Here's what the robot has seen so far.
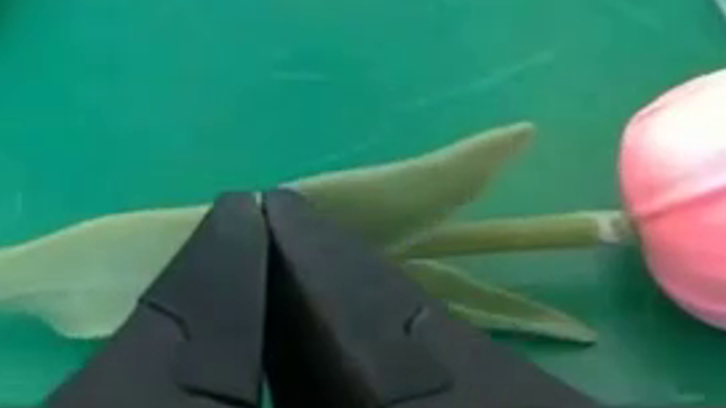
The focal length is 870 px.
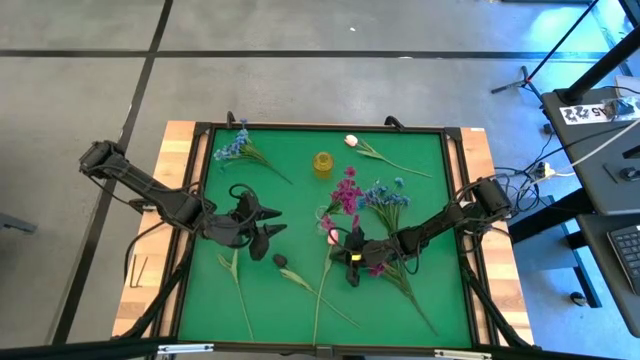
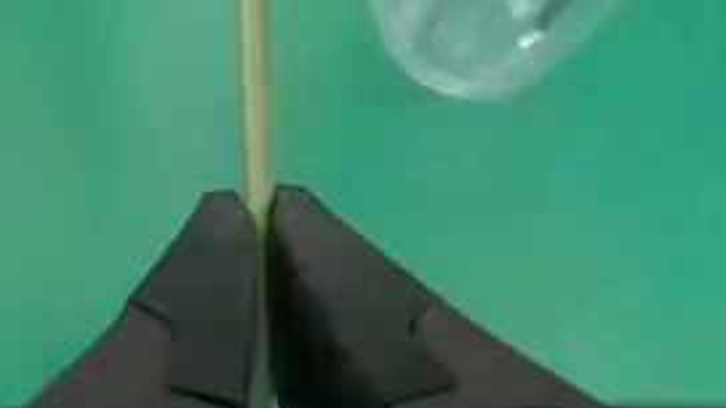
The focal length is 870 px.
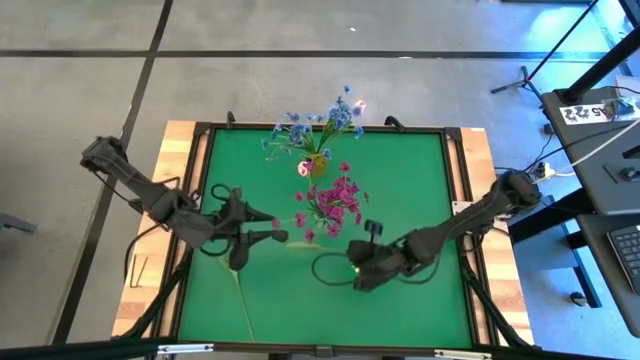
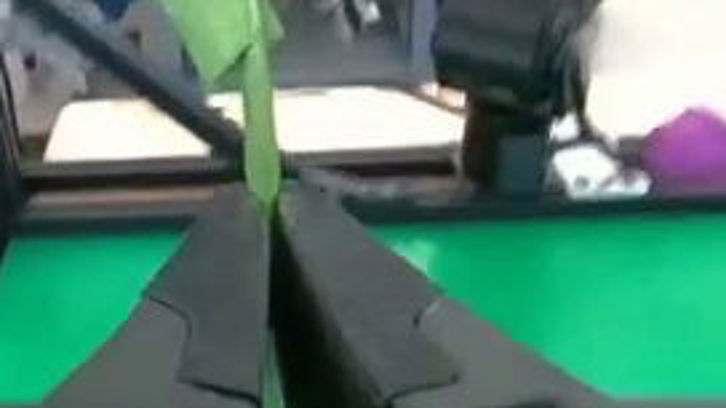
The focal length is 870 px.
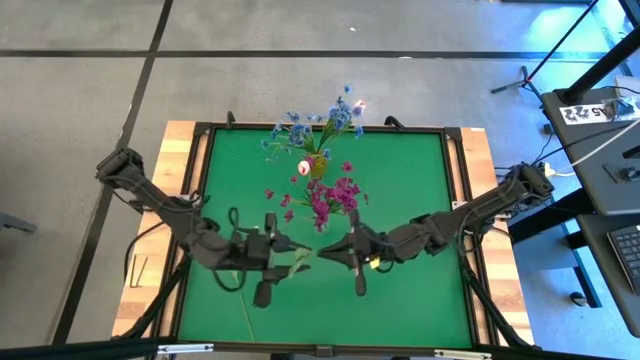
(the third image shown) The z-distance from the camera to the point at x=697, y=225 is 276 millimetres.
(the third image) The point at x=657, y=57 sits 285 millimetres from the camera.
